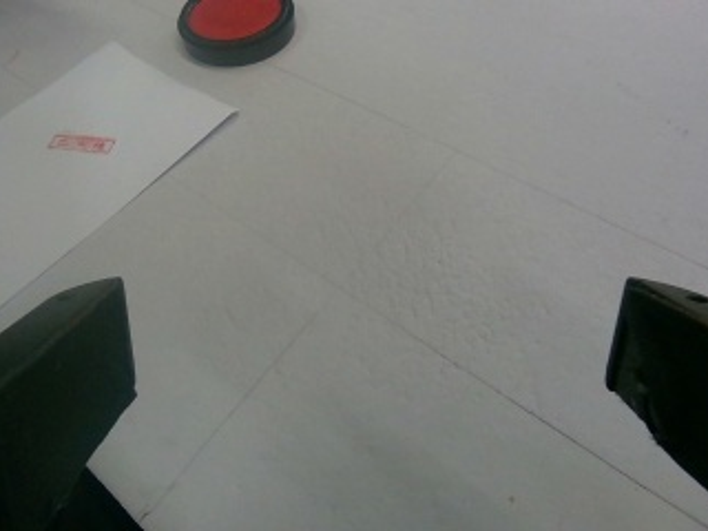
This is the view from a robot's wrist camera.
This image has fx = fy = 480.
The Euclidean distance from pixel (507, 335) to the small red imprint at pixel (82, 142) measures 23 centimetres.
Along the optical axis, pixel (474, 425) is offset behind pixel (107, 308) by 9 centimetres.
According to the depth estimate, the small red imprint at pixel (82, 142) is 24 centimetres from the camera.
